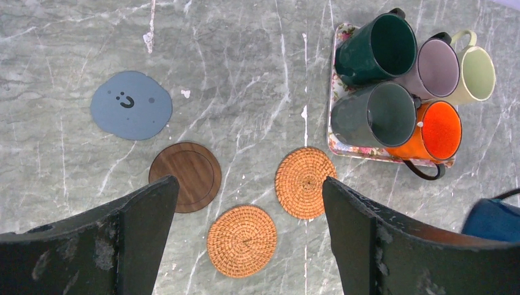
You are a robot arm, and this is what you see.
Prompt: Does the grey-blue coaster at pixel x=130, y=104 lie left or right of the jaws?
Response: The answer is left.

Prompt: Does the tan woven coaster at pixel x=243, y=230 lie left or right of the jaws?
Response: The answer is left.

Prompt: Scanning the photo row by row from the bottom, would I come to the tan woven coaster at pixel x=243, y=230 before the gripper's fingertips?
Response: Yes.

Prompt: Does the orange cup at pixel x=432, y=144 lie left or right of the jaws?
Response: The answer is right.

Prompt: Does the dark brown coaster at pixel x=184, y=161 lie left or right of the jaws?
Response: The answer is left.

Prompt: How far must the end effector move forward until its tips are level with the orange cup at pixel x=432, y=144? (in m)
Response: It's 0.186m.

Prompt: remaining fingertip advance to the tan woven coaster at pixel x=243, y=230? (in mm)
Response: 62mm along the approach axis.

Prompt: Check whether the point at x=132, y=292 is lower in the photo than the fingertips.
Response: Yes.

